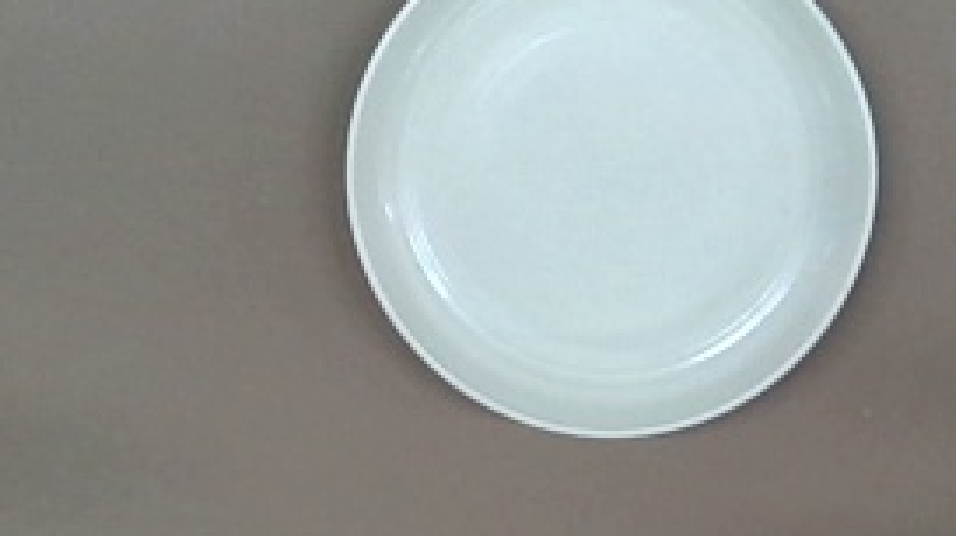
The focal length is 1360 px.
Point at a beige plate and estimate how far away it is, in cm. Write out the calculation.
Location: (611, 173)
Edges: (344, 175), (877, 175)
Apparent size = 877 - 344 = 533 px
Real size ~ 20.0 cm
Distance from the camera = focal length * real size / apparent size = 1360 * 20.0 / 533 = 51.0 cm
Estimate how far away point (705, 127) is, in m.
0.52
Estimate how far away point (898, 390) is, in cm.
54.8
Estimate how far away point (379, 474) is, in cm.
56.5
